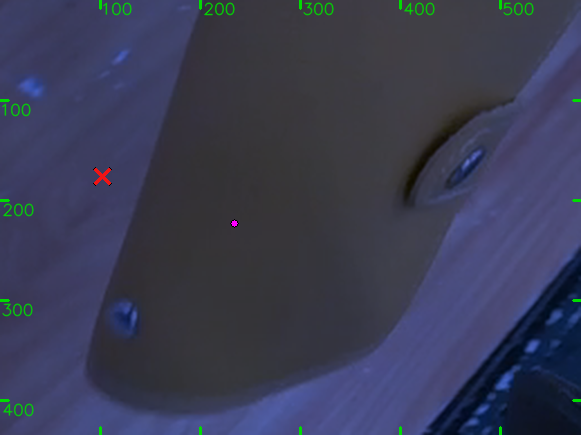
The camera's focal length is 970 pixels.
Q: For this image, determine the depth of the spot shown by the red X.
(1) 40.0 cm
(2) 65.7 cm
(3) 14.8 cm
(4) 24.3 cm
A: (1) 40.0 cm
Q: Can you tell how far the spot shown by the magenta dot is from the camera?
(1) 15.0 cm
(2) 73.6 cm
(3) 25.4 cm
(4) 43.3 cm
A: (1) 15.0 cm
